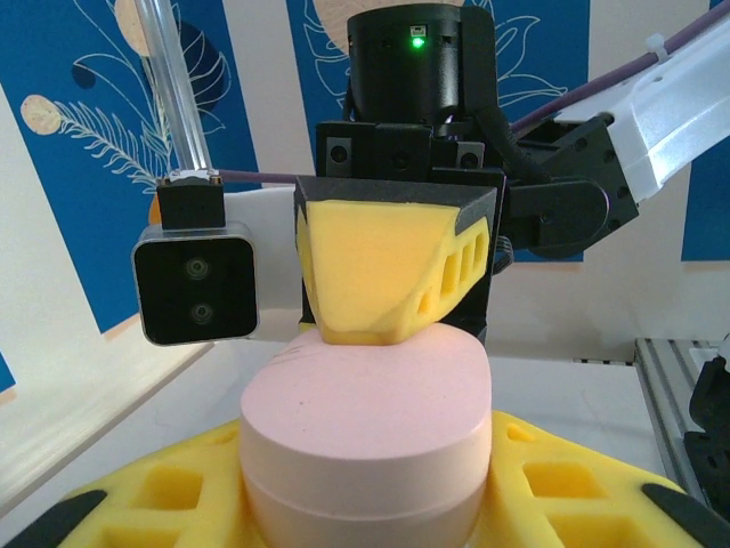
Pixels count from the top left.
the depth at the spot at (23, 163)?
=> In this image, the depth of the spot at (23, 163) is roughly 56.6 centimeters.
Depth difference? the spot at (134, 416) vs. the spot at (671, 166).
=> From the viewpoint, the spot at (134, 416) is farther than the spot at (671, 166) by approximately 44.0 centimeters.
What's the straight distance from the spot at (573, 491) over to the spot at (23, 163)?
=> A straight line from the spot at (573, 491) to the spot at (23, 163) would be 70.5 centimeters long.
